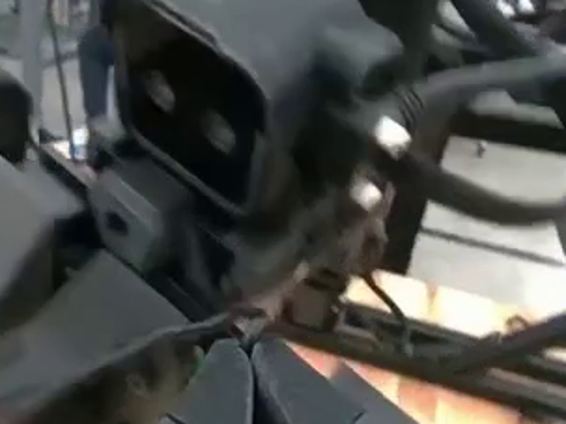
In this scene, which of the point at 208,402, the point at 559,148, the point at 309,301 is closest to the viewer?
the point at 208,402

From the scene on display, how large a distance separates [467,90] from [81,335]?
0.11 m

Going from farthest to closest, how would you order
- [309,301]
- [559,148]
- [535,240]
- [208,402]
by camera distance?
[535,240] > [559,148] > [309,301] > [208,402]

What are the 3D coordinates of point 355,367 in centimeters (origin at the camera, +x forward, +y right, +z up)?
(57.7, 6.7, -14.7)

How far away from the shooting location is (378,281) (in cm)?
71.6

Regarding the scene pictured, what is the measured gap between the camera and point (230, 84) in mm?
120

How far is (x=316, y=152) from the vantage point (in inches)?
5.29

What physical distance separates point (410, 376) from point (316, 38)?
0.50 m

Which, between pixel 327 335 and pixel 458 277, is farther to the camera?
pixel 458 277

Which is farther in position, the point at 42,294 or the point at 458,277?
the point at 458,277

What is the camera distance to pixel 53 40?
2.72 metres

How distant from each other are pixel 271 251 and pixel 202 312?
2.4cm

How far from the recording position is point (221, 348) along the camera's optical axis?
0.10 m

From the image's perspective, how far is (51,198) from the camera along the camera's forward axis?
0.446ft

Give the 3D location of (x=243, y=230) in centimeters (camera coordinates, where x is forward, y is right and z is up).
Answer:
(14.4, -1.0, -0.5)

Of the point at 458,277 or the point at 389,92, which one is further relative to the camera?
the point at 458,277

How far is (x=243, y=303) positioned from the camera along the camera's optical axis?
5.76 inches

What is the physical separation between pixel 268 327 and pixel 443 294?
9.35 inches

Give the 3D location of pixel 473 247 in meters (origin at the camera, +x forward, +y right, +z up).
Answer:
(2.541, 0.746, -0.148)

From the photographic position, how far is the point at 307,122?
0.13 m

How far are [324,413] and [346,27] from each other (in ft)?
0.27

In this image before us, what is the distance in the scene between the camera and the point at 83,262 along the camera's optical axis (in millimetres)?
137

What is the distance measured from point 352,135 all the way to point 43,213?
0.07m
